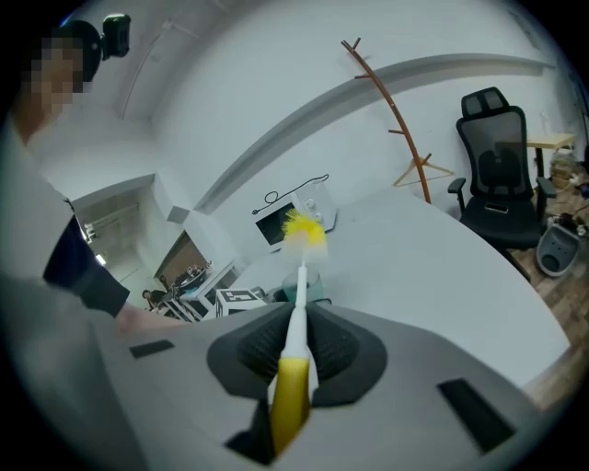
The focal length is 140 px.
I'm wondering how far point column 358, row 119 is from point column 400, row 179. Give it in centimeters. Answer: It's about 50.7cm.
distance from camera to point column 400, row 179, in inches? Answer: Roughly 29.3in from the viewpoint.
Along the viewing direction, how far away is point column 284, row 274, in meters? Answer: Roughly 0.537m.
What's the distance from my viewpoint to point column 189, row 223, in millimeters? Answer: Roughly 1444mm.
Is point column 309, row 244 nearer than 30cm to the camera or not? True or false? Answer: true
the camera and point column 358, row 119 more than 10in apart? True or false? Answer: true
